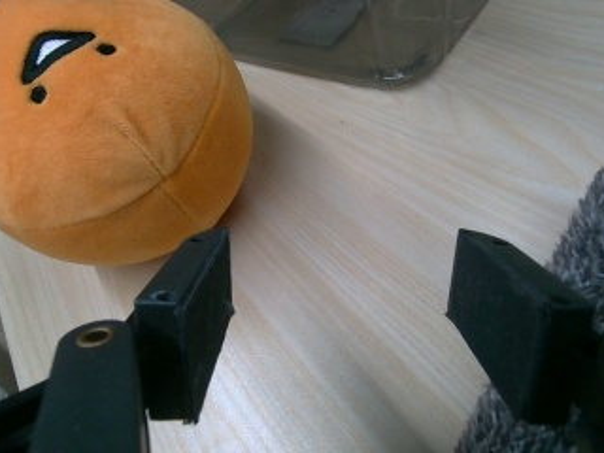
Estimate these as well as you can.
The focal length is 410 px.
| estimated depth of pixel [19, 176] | 13.7 centimeters |
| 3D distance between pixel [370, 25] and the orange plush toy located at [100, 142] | 19.7 centimeters |
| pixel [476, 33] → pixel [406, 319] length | 18.2 centimeters |
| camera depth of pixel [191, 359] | 7.1 centimeters |
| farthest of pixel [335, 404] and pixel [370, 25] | pixel [370, 25] |
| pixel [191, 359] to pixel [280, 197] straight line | 14.1 centimeters |
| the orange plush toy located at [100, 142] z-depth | 13.5 centimeters |
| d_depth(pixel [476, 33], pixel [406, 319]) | 8.4 centimeters |
